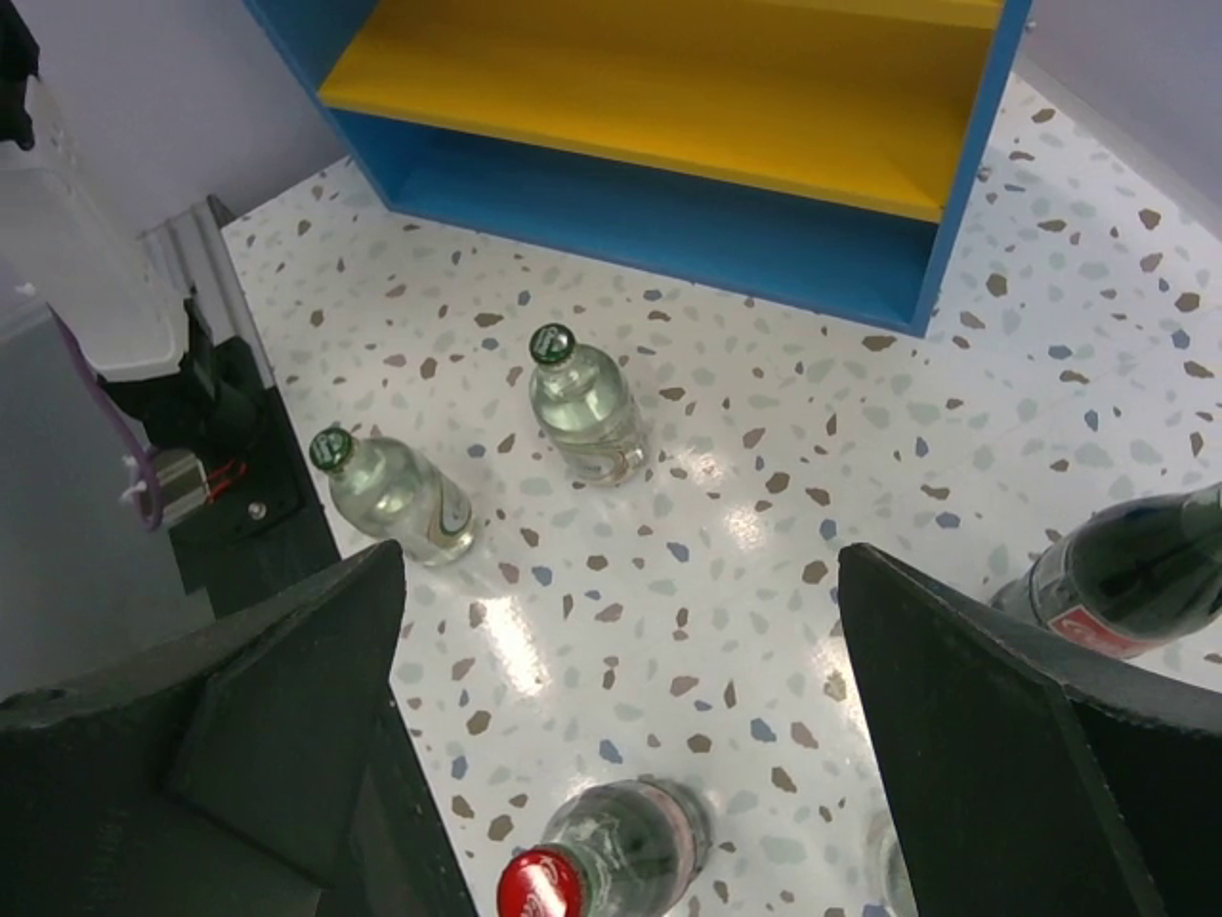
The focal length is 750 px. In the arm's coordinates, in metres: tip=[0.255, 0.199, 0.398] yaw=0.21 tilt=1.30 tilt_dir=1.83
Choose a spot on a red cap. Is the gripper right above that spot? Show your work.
Red cap: pixel (541, 883)
Spot straight below the gripper: (732, 732)
Offset right in the picture ~ -0.044 m
Offset up in the picture ~ -0.066 m
Picture right, in the arm's axes = (cos(yaw), sin(yaw)) = (cos(0.21), sin(0.21)) = (0.978, 0.208)
Picture up, in the arm's axes = (-sin(yaw), cos(yaw)) = (-0.208, 0.978)
Move = offset right * picture right + offset up * picture up = -0.044 * (0.978, 0.208) + (-0.066) * (-0.208, 0.978) = (-0.029, -0.074) m
New position = tip + move = (0.255, 0.199) + (-0.029, -0.074) = (0.226, 0.125) m
Distance to move = sqrt((-0.029)**2 + (-0.074)**2) = 0.079 m
Lined up (within 0.02 m)? 0.079 >= 0.02, so no
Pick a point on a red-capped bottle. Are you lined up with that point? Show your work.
Red-capped bottle: pixel (621, 851)
Spot straight below the gripper: (732, 732)
Offset right in the picture ~ -0.032 m
Offset up in the picture ~ -0.061 m
Picture right, in the arm's axes = (cos(yaw), sin(yaw)) = (cos(0.21), sin(0.21)) = (0.978, 0.208)
Picture up, in the arm's axes = (-sin(yaw), cos(yaw)) = (-0.208, 0.978)
Move = offset right * picture right + offset up * picture up = -0.032 * (0.978, 0.208) + (-0.061) * (-0.208, 0.978) = (-0.019, -0.066) m
New position = tip + move = (0.255, 0.199) + (-0.019, -0.066) = (0.236, 0.133) m
Distance to move = sqrt((-0.019)**2 + (-0.066)**2) = 0.069 m
Lined up (within 0.02 m)? 0.069 >= 0.02, so no
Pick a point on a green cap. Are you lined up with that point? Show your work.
Green cap: pixel (554, 342)
Spot straight below the gripper: (732, 732)
Offset right in the picture ~ -0.079 m
Offset up in the picture ~ 0.199 m
Picture right, in the arm's axes = (cos(yaw), sin(yaw)) = (cos(0.21), sin(0.21)) = (0.978, 0.208)
Picture up, in the arm's axes = (-sin(yaw), cos(yaw)) = (-0.208, 0.978)
Move = offset right * picture right + offset up * picture up = -0.079 * (0.978, 0.208) + 0.199 * (-0.208, 0.978) = (-0.119, 0.178) m
New position = tip + move = (0.255, 0.199) + (-0.119, 0.178) = (0.136, 0.377) m
Distance to move = sqrt((-0.119)**2 + 0.178**2) = 0.214 m
Lined up (within 0.02 m)? 0.214 >= 0.02, so no
